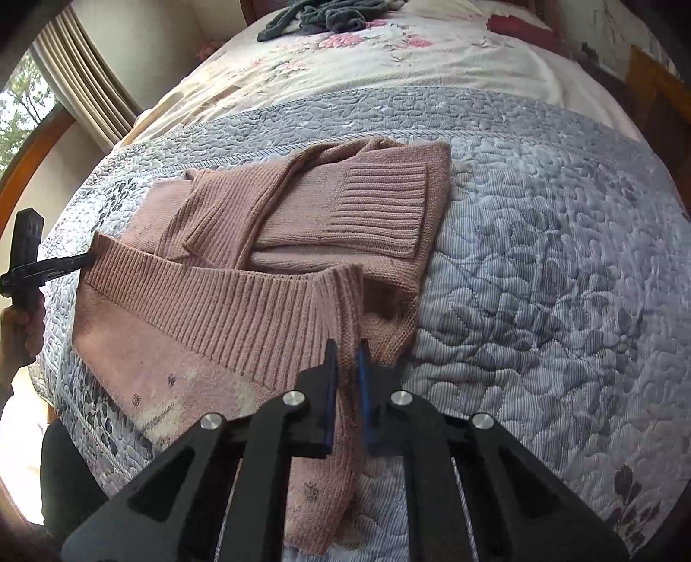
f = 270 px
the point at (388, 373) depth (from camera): 9.7 cm
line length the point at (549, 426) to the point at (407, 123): 34.9 cm
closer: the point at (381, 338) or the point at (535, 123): the point at (381, 338)
